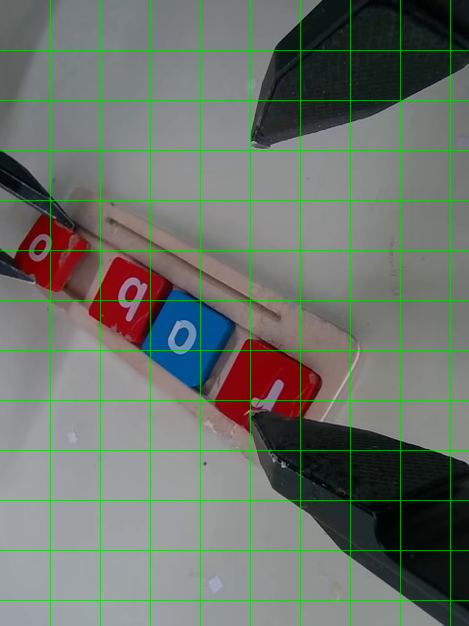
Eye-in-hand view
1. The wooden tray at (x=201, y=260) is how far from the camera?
Depth: 16.9 cm.
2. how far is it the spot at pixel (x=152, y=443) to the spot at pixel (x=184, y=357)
It's about 4.5 cm.
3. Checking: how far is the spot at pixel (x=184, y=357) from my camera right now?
Its depth is about 16.1 cm.
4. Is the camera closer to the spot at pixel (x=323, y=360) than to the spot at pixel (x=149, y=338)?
Yes
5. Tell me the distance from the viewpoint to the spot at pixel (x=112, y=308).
Looks like 17.8 cm.
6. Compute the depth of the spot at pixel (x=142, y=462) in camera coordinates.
17.4 cm or so.
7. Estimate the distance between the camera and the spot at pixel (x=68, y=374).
I'd say 19.9 cm.
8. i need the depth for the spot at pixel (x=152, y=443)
That's 17.4 cm.
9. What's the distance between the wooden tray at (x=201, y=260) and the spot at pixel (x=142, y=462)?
Best guess: 9.5 cm.
